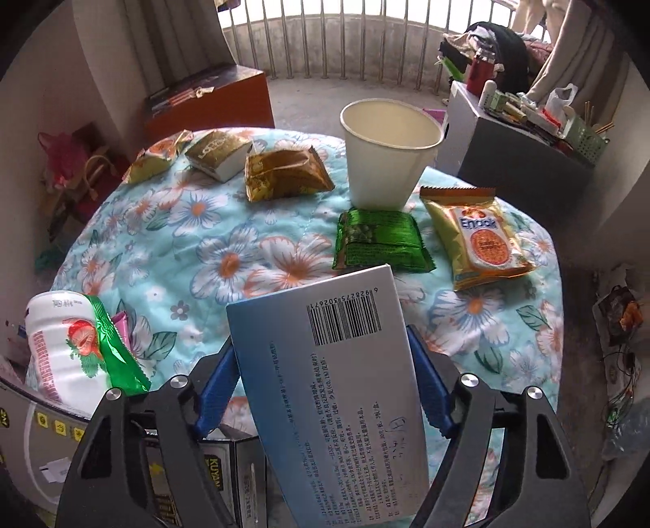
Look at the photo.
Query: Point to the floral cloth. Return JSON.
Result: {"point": [228, 260]}
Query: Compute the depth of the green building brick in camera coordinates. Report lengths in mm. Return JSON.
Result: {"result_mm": null}
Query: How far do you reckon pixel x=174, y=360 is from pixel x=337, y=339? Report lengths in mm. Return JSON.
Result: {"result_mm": 140}
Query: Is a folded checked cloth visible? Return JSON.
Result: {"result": false}
